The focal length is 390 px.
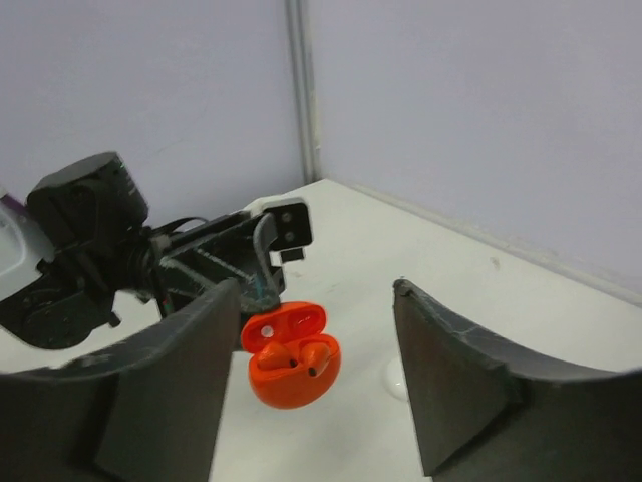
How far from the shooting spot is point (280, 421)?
0.377m

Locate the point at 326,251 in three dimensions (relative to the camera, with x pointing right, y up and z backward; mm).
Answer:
(9, -15, -637)

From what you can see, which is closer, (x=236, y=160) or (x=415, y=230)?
(x=415, y=230)

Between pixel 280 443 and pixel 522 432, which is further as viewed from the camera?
pixel 280 443

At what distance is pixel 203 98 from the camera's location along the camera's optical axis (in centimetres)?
72.0

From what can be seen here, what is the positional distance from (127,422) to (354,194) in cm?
77.2

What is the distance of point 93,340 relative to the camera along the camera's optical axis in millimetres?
505

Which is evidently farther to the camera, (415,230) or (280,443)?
(415,230)

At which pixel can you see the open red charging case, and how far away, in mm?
(286, 377), 188 mm

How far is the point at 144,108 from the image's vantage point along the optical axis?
66.9 cm

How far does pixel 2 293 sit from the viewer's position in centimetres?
27.2

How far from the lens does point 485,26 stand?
0.494 meters

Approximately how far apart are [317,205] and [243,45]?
329 millimetres

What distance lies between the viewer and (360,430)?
14.25 inches

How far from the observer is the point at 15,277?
10.68 inches

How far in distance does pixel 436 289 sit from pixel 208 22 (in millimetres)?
587

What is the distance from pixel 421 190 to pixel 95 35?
57.6cm

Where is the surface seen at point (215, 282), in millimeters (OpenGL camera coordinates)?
(-64, -24, -238)
